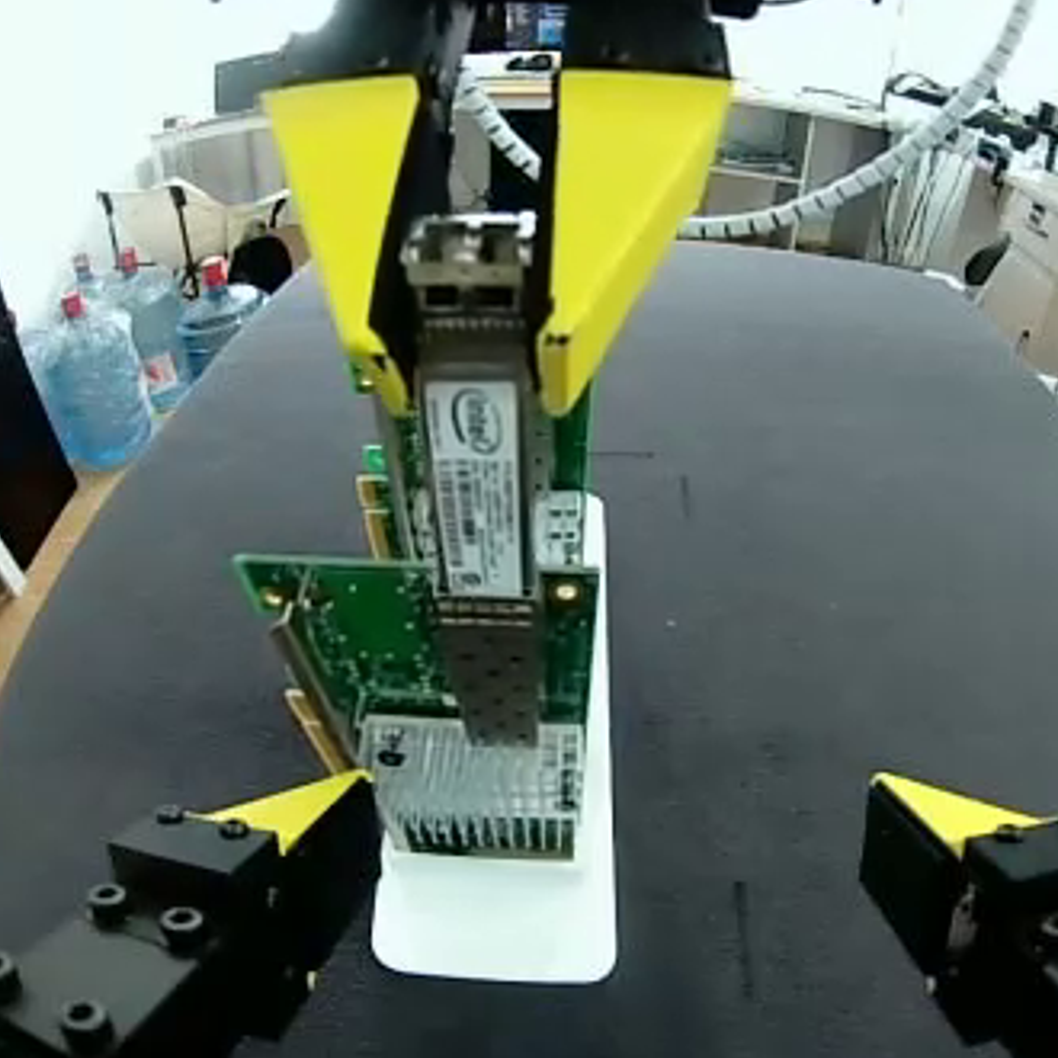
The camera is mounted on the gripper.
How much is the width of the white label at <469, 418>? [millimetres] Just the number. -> 12
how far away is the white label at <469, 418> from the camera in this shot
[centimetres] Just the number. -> 8.6
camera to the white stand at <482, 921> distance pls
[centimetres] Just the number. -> 19.2
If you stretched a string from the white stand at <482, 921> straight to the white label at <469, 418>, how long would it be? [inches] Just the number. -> 7.0
